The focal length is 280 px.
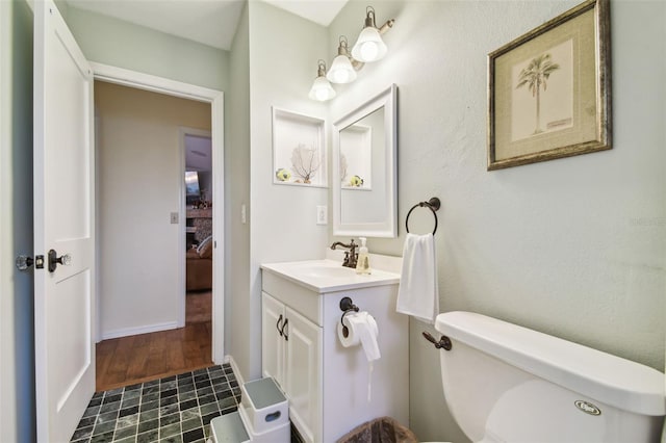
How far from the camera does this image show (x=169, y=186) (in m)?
2.77

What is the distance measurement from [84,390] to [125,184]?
5.73 feet

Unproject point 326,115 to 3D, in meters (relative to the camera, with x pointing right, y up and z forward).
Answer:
(-0.05, 0.74, 1.94)

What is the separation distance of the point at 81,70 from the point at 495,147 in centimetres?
212

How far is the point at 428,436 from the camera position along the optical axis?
46.2 inches

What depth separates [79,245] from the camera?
58.0 inches

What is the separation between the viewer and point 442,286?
1.13 metres

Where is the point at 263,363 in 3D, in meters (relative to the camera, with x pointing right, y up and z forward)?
(-0.41, -0.85, 1.66)

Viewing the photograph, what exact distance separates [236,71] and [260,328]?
1797 millimetres

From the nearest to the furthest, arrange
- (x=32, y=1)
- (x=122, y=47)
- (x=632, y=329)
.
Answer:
(x=632, y=329) → (x=32, y=1) → (x=122, y=47)

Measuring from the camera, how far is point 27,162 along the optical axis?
1.20 metres

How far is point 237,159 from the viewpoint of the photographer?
6.46 ft

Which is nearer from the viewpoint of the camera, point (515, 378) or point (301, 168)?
point (515, 378)

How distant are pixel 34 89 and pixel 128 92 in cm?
182

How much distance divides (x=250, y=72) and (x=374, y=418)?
1.96 m

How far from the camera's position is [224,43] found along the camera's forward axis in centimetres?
216

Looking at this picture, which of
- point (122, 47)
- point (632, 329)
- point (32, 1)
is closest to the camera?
point (632, 329)

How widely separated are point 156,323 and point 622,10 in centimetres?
352

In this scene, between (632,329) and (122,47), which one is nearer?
(632,329)

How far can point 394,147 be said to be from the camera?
4.46 feet

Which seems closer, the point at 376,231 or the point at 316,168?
the point at 376,231

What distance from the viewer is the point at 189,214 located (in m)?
5.25

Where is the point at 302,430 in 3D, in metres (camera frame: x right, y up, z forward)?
(-0.13, -0.89, 1.18)
